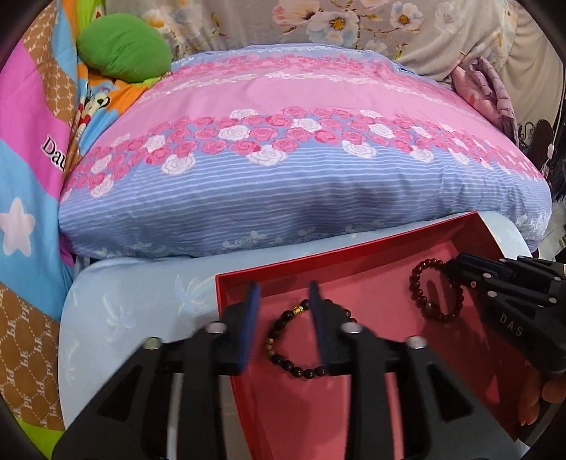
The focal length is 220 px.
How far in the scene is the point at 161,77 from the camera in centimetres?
44.9

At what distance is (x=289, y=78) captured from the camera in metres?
0.382

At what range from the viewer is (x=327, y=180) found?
199 mm

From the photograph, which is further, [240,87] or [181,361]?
[240,87]

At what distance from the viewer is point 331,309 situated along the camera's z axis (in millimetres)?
93

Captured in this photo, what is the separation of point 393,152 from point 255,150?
16.1 cm

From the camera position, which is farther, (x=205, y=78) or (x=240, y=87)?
(x=205, y=78)

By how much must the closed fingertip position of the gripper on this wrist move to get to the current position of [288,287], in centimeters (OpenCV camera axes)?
(0.4, 0.7, 2.4)

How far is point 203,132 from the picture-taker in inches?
9.28

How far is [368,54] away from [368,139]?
2.401 ft

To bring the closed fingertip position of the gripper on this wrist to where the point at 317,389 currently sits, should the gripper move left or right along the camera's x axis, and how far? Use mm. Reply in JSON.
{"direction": "right", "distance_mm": 24}

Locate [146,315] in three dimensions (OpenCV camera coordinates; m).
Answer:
(-0.116, 0.073, 0.149)

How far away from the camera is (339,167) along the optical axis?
0.671 ft

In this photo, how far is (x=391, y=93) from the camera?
15.27 inches

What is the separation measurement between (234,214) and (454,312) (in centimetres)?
22.9

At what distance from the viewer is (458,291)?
0.512 ft

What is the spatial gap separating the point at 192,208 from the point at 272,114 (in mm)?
171

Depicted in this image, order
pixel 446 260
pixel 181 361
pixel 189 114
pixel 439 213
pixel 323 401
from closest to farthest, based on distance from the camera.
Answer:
pixel 181 361 → pixel 323 401 → pixel 446 260 → pixel 439 213 → pixel 189 114

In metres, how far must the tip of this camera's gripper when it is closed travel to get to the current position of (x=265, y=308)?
0.037

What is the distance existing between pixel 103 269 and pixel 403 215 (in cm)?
34.7

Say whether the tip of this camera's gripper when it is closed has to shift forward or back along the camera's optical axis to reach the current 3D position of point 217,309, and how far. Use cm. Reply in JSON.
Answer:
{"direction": "forward", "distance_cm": 2.7}

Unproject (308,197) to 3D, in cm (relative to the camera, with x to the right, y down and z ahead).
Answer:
(2.3, -3.1, 20.2)

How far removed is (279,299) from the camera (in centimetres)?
15.9

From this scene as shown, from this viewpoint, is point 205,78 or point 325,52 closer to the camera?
point 205,78

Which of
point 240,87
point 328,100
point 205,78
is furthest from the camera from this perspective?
point 205,78

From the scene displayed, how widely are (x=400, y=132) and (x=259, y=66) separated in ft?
1.373

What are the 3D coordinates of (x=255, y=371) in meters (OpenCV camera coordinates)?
(-0.019, 0.098, 0.127)
